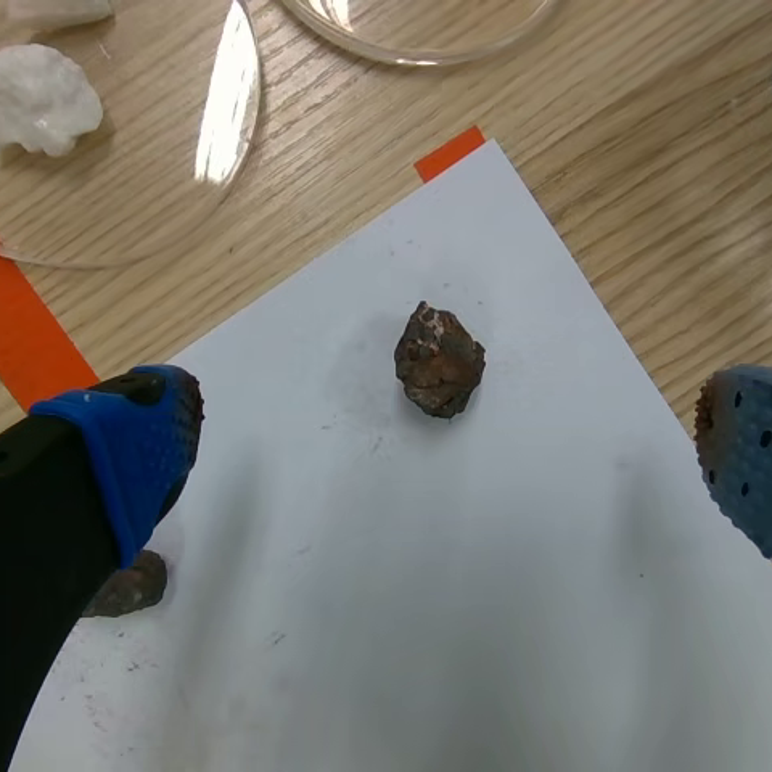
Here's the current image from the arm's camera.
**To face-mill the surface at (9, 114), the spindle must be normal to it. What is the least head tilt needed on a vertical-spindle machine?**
29°.

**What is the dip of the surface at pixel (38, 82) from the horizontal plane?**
22°.

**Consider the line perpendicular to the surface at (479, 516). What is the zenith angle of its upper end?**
0°.

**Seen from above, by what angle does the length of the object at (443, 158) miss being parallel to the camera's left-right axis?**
34°.

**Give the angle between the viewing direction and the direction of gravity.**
3°.

